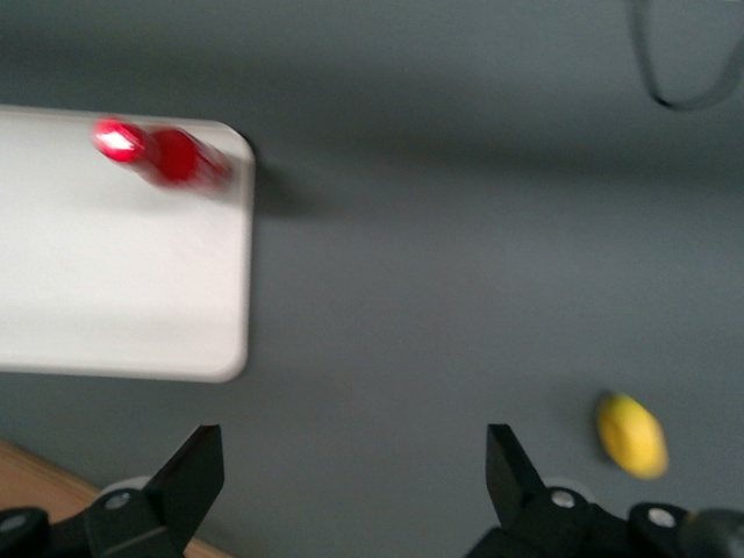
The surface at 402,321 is 0.0 in above the table.
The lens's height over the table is 19.0 in.
